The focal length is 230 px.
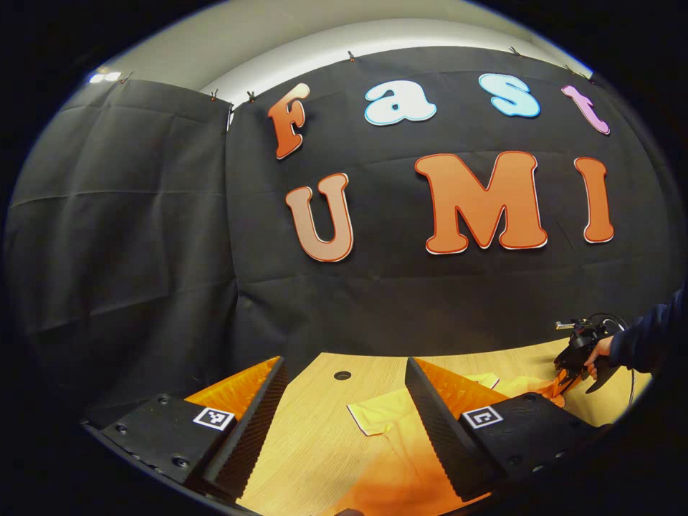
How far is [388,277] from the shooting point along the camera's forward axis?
511 millimetres

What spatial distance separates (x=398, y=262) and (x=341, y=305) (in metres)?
0.200

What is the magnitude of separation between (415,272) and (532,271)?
0.910 ft

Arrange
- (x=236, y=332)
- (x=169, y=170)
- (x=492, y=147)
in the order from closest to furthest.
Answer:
(x=492, y=147) → (x=169, y=170) → (x=236, y=332)

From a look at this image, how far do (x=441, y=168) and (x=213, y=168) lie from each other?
67.1cm

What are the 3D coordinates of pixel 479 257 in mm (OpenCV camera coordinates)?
(285, -2, 425)

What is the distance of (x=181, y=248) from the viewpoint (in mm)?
538

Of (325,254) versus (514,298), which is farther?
(325,254)

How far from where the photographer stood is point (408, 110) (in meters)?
0.402

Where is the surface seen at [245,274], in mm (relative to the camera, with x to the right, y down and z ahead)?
(-311, 59, 674)

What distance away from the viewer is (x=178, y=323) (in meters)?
0.501

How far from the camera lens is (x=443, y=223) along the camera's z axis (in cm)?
43.7

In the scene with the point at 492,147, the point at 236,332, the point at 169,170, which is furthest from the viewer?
the point at 236,332

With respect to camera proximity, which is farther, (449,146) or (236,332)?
(236,332)

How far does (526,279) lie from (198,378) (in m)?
0.934

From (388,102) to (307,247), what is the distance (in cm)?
46.9

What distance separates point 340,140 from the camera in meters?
0.498

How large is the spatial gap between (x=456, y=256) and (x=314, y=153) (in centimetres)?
45.3

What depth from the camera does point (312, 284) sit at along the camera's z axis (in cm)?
61.7

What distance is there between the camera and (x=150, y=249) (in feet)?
1.482

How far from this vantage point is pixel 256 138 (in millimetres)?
597

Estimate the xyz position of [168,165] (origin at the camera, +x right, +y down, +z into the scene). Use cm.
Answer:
(-52.1, -31.8, 48.0)

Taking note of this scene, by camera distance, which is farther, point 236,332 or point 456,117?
point 236,332
